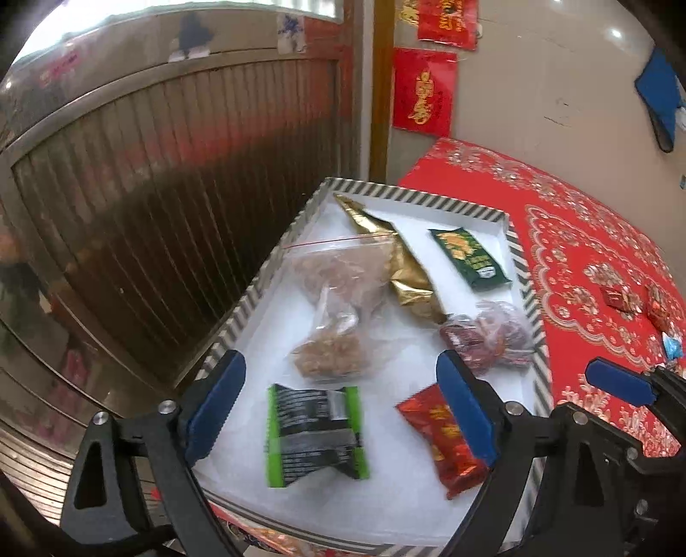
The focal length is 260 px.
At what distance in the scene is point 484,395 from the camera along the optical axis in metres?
0.074

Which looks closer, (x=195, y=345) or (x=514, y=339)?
(x=514, y=339)

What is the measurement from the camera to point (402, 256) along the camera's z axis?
21.1 cm

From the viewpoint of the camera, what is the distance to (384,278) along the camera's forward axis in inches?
7.57

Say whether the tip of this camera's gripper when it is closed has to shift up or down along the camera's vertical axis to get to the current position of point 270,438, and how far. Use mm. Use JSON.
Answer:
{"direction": "down", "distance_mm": 50}

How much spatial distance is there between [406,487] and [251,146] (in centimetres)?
44.7

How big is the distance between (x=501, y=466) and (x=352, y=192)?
0.985ft

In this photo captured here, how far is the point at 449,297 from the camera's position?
0.721 feet

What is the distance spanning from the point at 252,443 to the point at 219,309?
33.1 cm

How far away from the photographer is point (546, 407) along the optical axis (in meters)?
0.119

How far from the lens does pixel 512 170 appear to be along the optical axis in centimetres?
47.3

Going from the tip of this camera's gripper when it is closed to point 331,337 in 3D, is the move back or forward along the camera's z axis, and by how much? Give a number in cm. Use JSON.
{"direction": "forward", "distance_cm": 2.8}

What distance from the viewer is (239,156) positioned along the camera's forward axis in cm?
34.4

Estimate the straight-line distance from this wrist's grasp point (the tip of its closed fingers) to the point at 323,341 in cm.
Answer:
3.0

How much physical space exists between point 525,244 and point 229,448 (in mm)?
384

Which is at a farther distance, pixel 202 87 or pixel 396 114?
pixel 396 114

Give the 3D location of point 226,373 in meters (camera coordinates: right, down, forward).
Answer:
(-0.043, 0.035, 0.090)

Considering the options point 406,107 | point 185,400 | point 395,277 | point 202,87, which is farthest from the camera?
point 406,107

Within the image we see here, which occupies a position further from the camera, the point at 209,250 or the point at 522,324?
the point at 209,250

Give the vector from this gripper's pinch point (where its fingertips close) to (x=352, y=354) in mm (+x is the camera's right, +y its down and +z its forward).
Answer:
(8, 8, 24)

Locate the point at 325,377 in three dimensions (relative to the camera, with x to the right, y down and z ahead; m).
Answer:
(-0.009, 0.059, 0.156)

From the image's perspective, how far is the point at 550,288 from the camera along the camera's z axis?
23.2 centimetres

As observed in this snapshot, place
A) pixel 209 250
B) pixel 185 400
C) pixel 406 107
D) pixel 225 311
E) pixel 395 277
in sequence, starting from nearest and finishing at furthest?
pixel 185 400 < pixel 395 277 < pixel 209 250 < pixel 225 311 < pixel 406 107

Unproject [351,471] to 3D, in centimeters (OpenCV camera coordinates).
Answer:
(0.7, 10.9, 12.4)

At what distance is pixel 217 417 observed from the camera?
77 millimetres

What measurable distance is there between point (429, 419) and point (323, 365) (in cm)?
7.3
